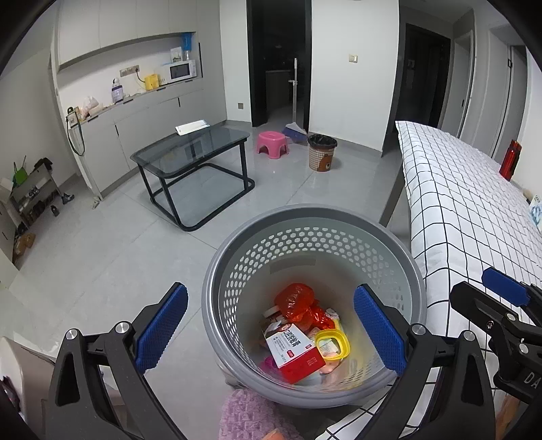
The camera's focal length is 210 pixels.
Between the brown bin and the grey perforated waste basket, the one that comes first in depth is the grey perforated waste basket.
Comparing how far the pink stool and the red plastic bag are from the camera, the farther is the pink stool.
